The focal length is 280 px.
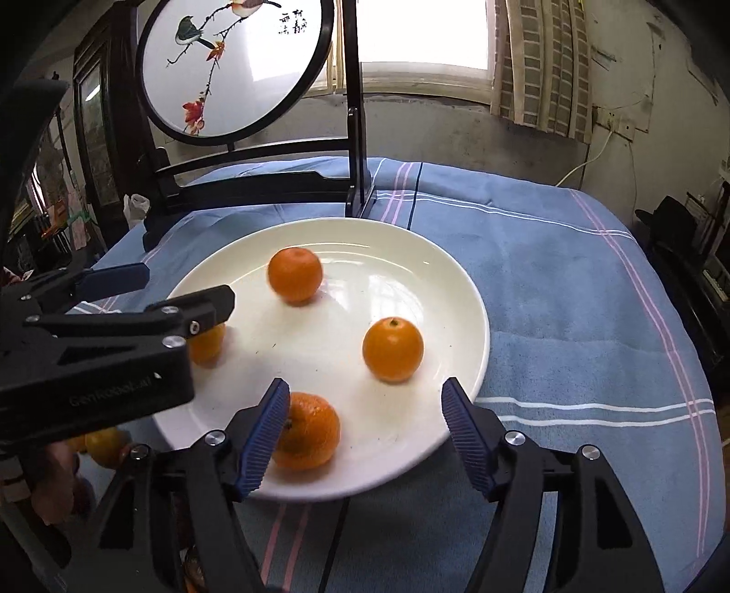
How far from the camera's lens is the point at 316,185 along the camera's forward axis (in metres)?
0.32

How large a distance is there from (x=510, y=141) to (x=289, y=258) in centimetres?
94.5

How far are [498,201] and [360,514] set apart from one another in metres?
0.44

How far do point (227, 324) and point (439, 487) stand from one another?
0.661 feet

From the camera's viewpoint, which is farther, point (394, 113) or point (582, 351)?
point (394, 113)

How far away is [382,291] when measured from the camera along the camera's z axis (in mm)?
237

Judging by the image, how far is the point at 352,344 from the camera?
7.98 inches

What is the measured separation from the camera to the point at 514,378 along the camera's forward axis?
0.579ft

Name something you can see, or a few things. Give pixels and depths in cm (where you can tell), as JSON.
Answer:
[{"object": "blue cloth", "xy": [570, 297], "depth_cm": 23.2}, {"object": "wrinkled orange", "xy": [310, 431], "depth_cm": 12.4}, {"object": "white plate", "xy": [437, 292], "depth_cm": 22.2}, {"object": "black-framed round painted screen", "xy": [232, 68]}]

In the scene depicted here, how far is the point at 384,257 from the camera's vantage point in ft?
0.85

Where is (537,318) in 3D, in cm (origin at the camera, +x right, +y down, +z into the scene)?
(15.2, 0.7, 21.7)

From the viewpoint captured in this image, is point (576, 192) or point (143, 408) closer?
point (143, 408)

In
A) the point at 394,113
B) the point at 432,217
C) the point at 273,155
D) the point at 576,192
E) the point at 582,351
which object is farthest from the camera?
the point at 394,113

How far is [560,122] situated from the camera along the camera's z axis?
52.6 centimetres

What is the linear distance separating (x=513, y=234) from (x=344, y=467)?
0.33 meters

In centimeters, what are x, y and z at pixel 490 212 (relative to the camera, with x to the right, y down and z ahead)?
(18.0, -14.2, 36.1)

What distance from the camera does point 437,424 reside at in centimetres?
13.4

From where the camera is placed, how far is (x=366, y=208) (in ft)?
1.10
